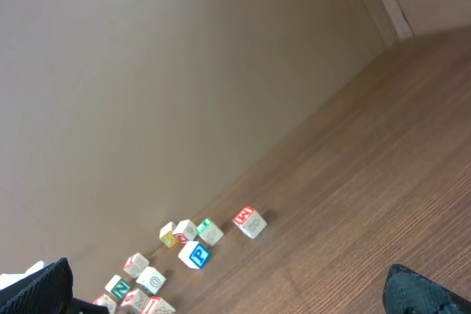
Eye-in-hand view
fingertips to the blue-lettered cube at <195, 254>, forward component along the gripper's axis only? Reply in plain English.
The remaining forward travel before the fingers are even with the blue-lettered cube at <195, 254> is 0.314 metres.
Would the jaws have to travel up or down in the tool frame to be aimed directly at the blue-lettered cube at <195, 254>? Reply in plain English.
In the tool frame, pointing straight at the blue-lettered cube at <195, 254> requires the gripper to move down.
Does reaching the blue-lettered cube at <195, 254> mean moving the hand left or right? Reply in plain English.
To line up with the blue-lettered cube at <195, 254>, the gripper must shift left.
